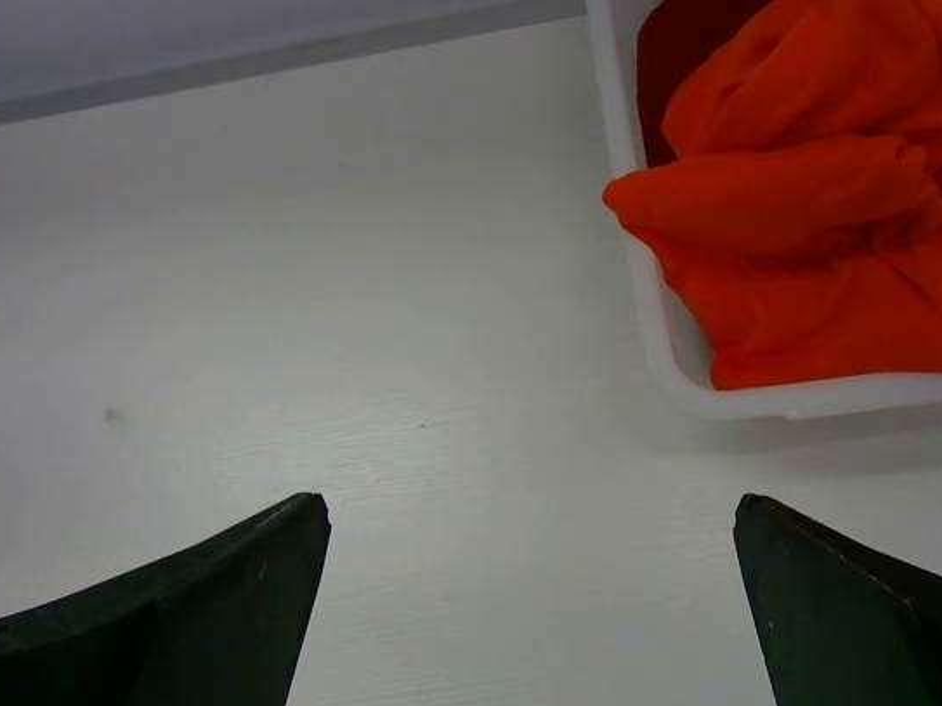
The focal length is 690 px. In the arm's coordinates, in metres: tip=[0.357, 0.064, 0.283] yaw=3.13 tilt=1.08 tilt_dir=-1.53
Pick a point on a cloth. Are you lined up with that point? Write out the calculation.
Cloth: pixel (823, 221)
Going straight down, the gripper lands at: (577, 547)
Error right in the image ≈ 0.114 m
Error up in the image ≈ 0.133 m
Image right, in the arm's axes = (cos(yaw), sin(yaw)) = (cos(3.13), sin(3.13)) = (-1.000, 0.012)
Image up, in the arm's axes = (-sin(yaw), cos(yaw)) = (-0.012, -1.000)
Move = error right * image right + error up * image up = 0.114 * (-1.000, 0.012) + 0.133 * (-0.012, -1.000) = (-0.116, -0.132) m
Goal = tip + move = (0.357, 0.064) + (-0.116, -0.132) = (0.241, -0.068) m
Distance to move = sqrt((-0.116)^2 + (-0.132)^2) = 0.176 m
Lined up (within 0.02 m)? 0.176 >= 0.02, so no
